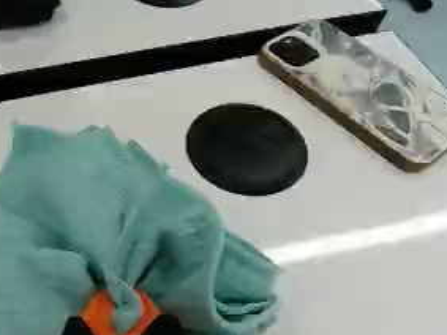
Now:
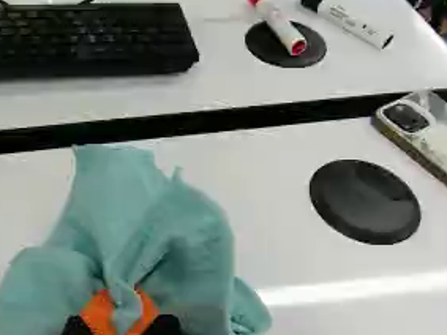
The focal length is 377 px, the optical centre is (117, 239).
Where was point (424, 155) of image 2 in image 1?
[311, 90]
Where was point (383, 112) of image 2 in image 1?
[269, 48]
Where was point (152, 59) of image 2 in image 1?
[4, 7]
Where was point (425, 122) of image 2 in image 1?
[315, 54]
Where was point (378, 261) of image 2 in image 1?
[257, 214]
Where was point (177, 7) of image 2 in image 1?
out of view
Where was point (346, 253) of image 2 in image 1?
[222, 209]
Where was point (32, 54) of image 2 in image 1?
out of view
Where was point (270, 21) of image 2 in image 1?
out of view
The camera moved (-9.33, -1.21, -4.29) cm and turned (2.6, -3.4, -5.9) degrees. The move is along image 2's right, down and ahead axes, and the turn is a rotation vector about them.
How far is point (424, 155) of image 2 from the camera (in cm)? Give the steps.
Same point in image 1: (311, 90)
Lens distortion: small
Without the rotation = (311, 90) rotated by (-2.6, 3.4, 5.9) degrees = (351, 127)
Parallax in x = 351 - 424 = -73 px
Pixels from centre = 351 - 117 = 234 px
Depth = (focal length × move right - pixels from centre × move ahead) / parallax = (377 × (-9.33) - 234 × (-4.29)) / (-73) = (-3517.41 - (-1003.86)) / (-73) = -2513.55 / (-73) = 34.4 cm
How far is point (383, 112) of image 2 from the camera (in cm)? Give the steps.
Same point in image 1: (269, 48)
Lens distortion: small
Without the rotation = (269, 48) rotated by (-2.6, 3.4, 5.9) degrees = (310, 82)
Parallax in x = 310 - 383 = -73 px
Pixels from centre = 310 - 117 = 193 px
Depth = (focal length × move right - pixels from centre × move ahead) / parallax = (377 × (-9.33) - 193 × (-4.29)) / (-73) = (-3517.41 - (-827.97)) / (-73) = -2689.44 / (-73) = 36.8 cm
